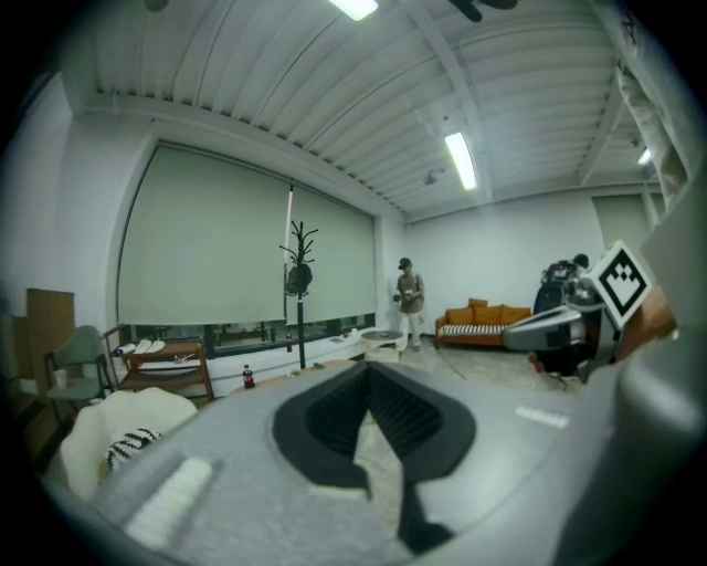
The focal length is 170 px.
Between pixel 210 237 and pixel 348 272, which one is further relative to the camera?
pixel 348 272

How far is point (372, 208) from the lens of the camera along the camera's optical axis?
111.28 inches

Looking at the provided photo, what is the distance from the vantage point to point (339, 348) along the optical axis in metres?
2.057

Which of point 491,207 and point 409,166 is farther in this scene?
point 491,207

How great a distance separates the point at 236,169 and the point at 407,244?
3290 millimetres

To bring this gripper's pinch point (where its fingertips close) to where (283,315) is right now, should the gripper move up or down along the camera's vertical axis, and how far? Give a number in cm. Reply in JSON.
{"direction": "down", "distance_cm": 37.8}

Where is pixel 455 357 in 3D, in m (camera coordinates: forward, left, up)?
(2.057, -1.374, -1.148)

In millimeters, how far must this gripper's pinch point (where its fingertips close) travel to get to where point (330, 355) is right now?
2098

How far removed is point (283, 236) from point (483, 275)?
10.597 ft

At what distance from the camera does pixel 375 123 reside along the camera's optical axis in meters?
1.413

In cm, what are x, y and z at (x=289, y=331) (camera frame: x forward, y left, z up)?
(193.8, 86.5, -67.1)

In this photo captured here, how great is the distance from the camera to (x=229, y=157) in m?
1.303

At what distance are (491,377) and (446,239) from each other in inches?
98.55

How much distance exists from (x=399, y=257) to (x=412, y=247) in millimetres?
468

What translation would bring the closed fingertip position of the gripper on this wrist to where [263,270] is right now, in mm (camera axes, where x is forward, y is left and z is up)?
(1520, 1027, 129)

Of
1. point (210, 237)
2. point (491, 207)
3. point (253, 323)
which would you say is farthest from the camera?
point (491, 207)

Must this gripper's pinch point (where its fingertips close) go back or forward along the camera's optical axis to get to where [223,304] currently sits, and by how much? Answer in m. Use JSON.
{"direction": "forward", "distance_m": 1.203}

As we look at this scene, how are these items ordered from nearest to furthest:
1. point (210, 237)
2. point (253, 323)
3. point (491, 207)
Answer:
point (210, 237), point (253, 323), point (491, 207)

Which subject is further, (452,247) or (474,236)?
(452,247)

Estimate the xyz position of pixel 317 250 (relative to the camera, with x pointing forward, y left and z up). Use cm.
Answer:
(215.0, 55.2, 35.8)

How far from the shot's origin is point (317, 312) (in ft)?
6.864

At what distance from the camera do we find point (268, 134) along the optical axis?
1380mm

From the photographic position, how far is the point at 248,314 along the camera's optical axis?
1.477 metres

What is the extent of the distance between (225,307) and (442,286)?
3394 mm

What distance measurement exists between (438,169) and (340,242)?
1.824 m

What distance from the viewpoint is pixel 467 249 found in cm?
277.8

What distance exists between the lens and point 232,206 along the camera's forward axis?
138.9 centimetres
